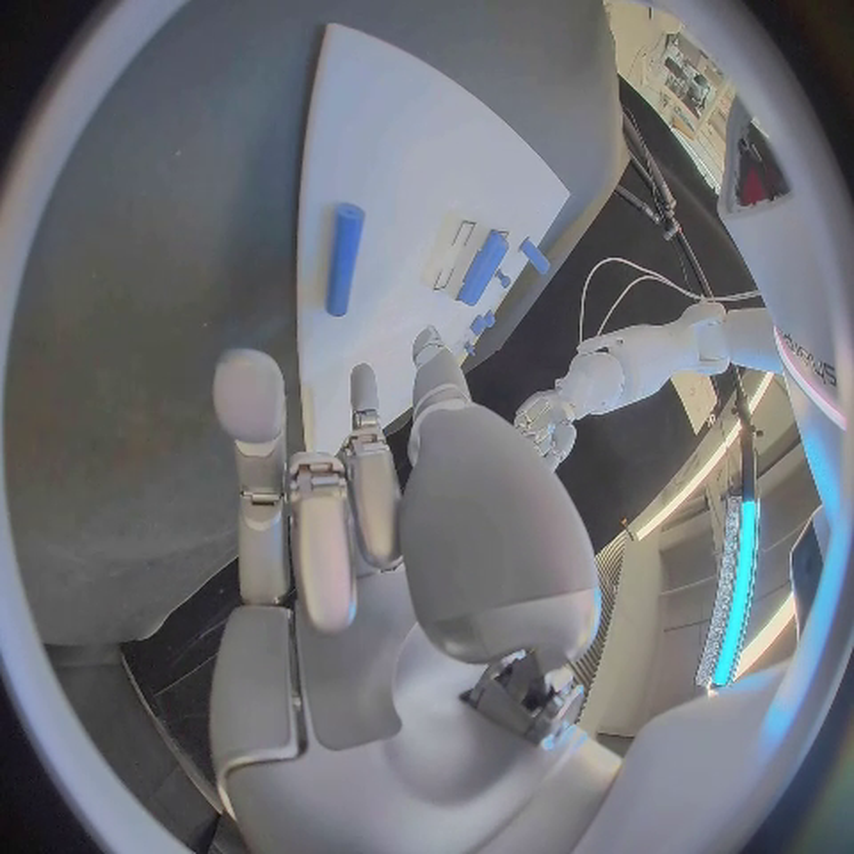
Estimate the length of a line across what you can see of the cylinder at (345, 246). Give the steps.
Real span ~ 4.9 cm
Endpoints: (339, 316), (349, 203)
Apparent span = sqrt((349 - 339)**2 + (316 - 203)**2) = 113 px
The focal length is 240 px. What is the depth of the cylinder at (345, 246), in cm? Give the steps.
Depth = focal length * real span / apparent span = 240 * 4.9 / 113 = 10.4 cm
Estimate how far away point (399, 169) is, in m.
0.096
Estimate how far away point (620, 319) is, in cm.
56.2
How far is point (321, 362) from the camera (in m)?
0.169
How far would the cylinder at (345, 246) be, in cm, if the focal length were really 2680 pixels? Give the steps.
Depth = focal length * real span / apparent span = 2680 * 4.9 / 113 = 116.2 cm
